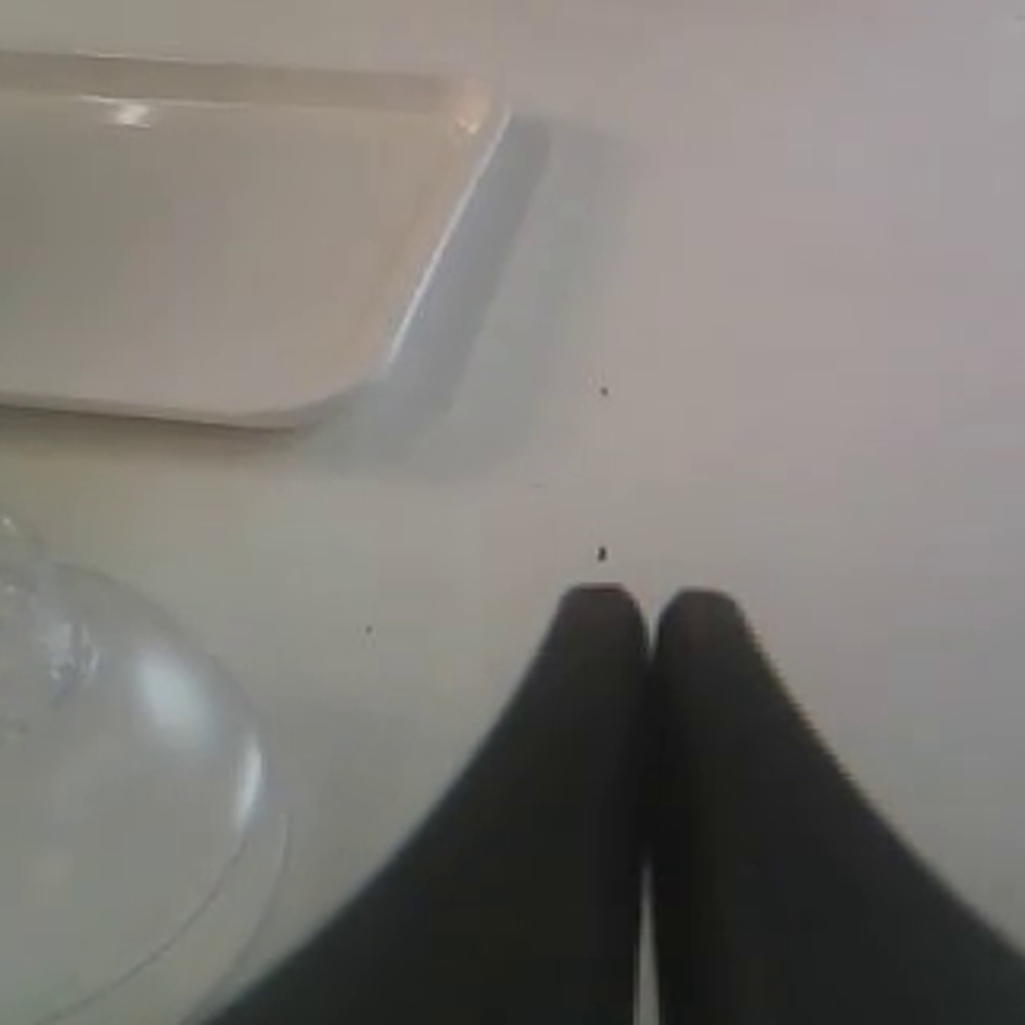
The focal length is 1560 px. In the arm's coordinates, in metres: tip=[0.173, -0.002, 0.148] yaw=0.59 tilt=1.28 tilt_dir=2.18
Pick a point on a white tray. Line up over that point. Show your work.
White tray: pixel (36, 230)
Going straight down, the gripper lands: below the image
Error right in the image ≈ -0.179 m
Error up in the image ≈ 0.308 m
Image right, in the arm's axes = (cos(yaw), sin(yaw)) = (cos(0.59), sin(0.59)) = (0.831, 0.556)
Image up, in the arm's axes = (-sin(yaw), cos(yaw)) = (-0.556, 0.831)
Move = error right · image right + error up · image up = -0.179 · (0.831, 0.556) + 0.308 · (-0.556, 0.831) = (-0.320, 0.156) m
Target = tip + move = (0.173, -0.002) + (-0.320, 0.156) = (-0.147, 0.154) m
Length of the move = √((-0.320)² + 0.156²) = 0.356 m
Already lined up (within 0.02 m)? 0.356 ≥ 0.02, so no
